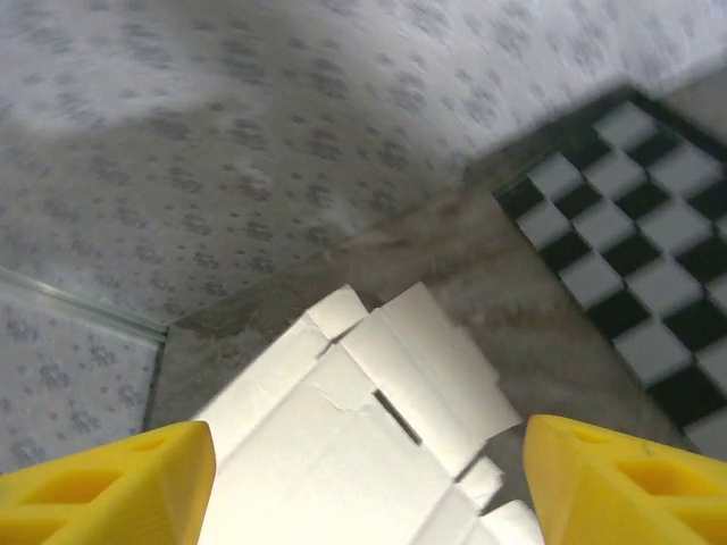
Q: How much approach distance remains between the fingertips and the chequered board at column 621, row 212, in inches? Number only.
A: 12.8
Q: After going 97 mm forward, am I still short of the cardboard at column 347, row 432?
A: yes
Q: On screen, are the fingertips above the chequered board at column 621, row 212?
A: no
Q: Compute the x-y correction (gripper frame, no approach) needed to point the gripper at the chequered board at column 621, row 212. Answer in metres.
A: right by 0.240, down by 0.053
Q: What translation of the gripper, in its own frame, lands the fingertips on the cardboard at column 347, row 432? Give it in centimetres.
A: left by 1.1, down by 11.9, forward by 12.2
